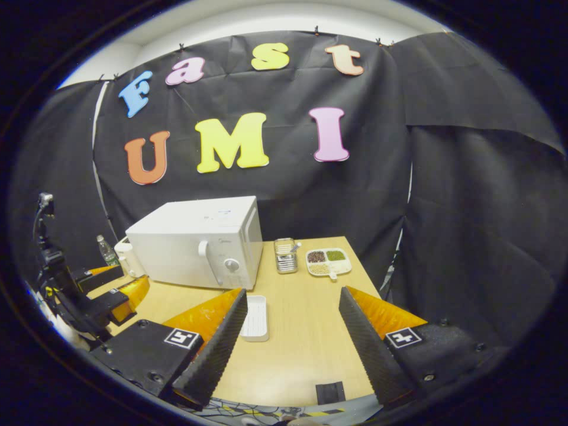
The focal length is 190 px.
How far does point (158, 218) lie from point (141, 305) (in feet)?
1.205

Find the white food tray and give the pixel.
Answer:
(255, 318)

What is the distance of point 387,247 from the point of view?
1048mm

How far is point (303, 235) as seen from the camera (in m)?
1.024

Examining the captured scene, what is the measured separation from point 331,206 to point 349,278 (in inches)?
19.05

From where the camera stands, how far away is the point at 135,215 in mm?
900

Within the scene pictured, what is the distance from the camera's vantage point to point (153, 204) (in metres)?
0.905

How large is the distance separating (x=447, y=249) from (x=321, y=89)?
1.052m

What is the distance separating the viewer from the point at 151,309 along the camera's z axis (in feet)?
1.399

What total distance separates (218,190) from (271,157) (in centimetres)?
33.1

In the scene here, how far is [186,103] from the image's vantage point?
73.6 cm

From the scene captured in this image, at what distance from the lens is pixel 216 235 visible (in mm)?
467

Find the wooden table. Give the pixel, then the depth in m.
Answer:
[314, 331], 0.386 m

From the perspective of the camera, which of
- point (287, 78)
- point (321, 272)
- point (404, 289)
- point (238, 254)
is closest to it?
point (238, 254)

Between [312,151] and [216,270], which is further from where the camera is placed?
[312,151]

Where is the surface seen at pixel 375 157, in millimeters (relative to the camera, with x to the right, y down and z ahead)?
(464, -324, 853)

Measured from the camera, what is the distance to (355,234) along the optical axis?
1016mm

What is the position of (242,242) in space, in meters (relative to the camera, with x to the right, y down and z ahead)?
(-0.112, 0.091, 0.497)

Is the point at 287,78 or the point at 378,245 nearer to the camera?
the point at 287,78
